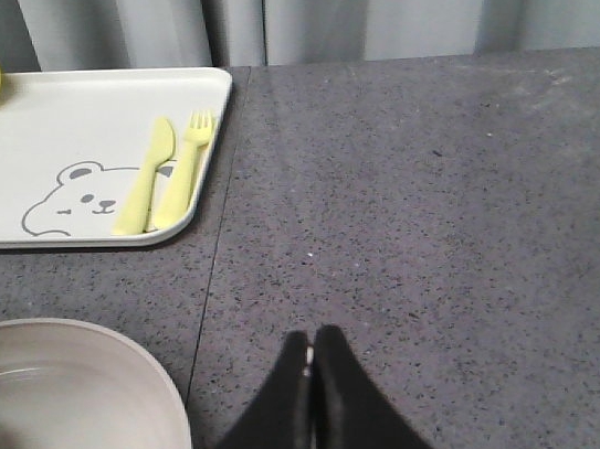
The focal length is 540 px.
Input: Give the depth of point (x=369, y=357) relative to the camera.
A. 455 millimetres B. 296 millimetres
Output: B. 296 millimetres
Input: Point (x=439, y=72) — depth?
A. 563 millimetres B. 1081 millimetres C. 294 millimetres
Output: A. 563 millimetres
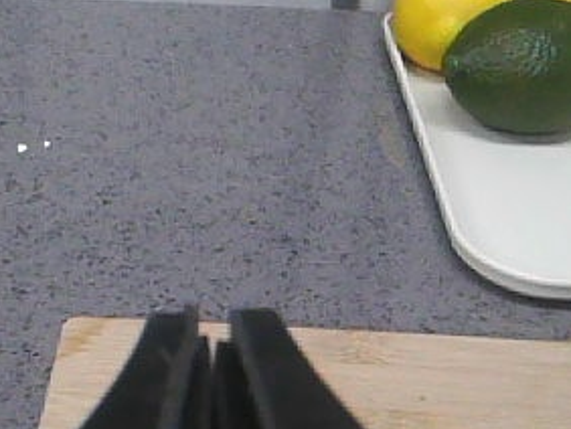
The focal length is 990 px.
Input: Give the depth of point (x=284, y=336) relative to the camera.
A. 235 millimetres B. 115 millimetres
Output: B. 115 millimetres
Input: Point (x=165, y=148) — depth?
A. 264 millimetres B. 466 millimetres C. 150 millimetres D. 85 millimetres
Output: B. 466 millimetres
